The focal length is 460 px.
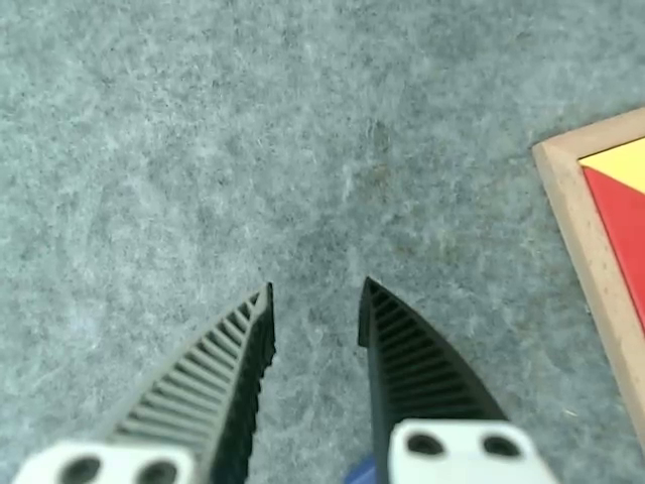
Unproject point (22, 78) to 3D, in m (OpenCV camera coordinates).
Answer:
(-0.101, -0.056, 0.160)

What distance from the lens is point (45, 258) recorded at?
15.5 centimetres

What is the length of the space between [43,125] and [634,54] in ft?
0.681

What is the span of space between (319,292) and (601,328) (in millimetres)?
93

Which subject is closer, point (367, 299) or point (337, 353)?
point (367, 299)

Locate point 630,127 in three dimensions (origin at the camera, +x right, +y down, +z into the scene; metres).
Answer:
(0.104, -0.036, 0.150)

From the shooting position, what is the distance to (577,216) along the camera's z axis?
5.82 inches

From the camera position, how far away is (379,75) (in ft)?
0.528

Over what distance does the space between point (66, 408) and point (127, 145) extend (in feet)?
0.298

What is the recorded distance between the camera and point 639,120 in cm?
15.0

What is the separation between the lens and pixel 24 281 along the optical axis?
15.5 cm

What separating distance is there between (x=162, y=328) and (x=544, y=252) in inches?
5.18

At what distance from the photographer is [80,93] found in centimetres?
16.0

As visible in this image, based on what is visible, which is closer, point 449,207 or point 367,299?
point 367,299

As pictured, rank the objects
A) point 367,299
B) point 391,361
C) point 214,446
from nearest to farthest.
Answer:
point 214,446
point 391,361
point 367,299

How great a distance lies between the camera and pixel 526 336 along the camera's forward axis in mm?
155

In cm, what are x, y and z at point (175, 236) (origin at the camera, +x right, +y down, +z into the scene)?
(-4.6, 0.0, 15.6)

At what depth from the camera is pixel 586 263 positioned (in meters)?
0.148

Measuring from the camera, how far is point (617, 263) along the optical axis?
0.147 metres

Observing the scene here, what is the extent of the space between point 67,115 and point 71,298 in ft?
0.207

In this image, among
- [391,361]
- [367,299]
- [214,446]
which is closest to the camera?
[214,446]

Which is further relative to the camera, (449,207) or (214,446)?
(449,207)

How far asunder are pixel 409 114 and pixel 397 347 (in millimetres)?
89
